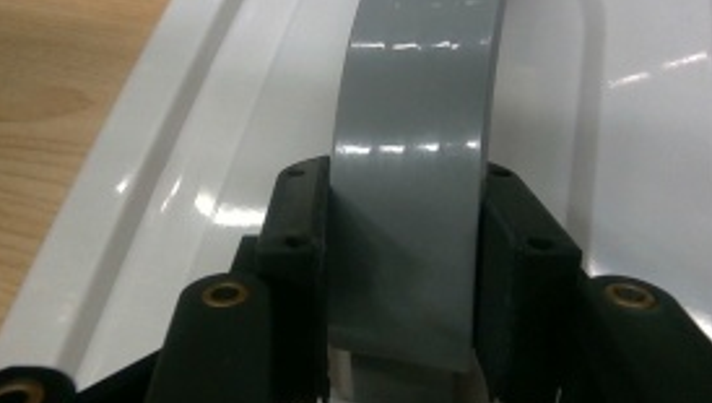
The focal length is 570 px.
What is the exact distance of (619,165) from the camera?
0.13 meters

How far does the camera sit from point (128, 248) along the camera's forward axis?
13.2 centimetres

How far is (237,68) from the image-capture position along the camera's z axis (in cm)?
15.3

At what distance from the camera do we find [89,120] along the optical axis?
0.15 meters

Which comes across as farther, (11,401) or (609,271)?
(609,271)

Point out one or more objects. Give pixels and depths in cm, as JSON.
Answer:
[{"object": "smooth grey plastic handle", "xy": [417, 131], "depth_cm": 8.4}, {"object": "lid", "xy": [619, 66], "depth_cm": 13.8}]

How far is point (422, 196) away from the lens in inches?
3.30

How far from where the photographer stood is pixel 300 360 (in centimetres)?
7.6

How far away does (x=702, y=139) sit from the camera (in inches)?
5.02

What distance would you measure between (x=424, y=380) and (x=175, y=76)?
0.354ft

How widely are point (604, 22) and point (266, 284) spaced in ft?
0.39

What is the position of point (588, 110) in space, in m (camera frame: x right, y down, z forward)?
(0.055, -0.022, 0.134)

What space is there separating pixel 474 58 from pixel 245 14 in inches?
3.86

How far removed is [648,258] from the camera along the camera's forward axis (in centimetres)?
11.7

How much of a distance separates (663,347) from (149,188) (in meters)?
0.12

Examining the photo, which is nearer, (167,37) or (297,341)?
(297,341)

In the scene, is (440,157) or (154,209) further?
(154,209)

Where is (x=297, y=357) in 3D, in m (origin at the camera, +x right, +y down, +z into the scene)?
(-0.008, 0.021, 0.075)
